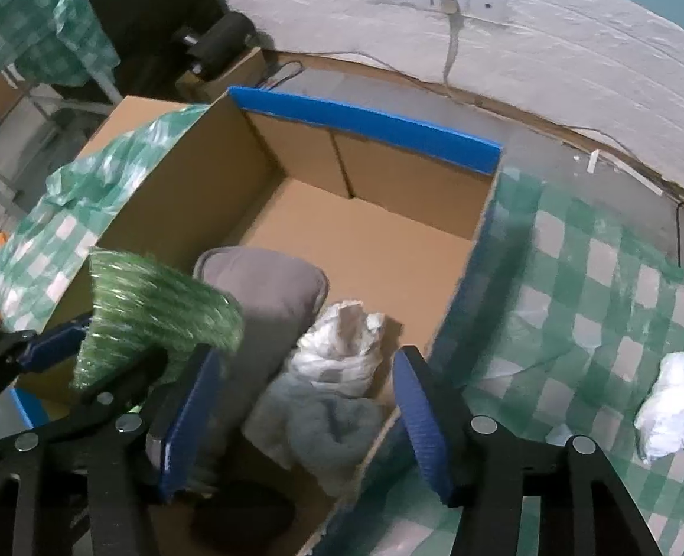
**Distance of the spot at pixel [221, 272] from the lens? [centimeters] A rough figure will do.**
29

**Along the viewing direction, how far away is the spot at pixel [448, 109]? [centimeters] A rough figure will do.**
83

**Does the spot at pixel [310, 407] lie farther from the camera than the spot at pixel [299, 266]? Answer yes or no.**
no

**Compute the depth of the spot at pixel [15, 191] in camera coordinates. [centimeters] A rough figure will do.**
107

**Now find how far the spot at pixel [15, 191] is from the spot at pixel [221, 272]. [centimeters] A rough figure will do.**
155

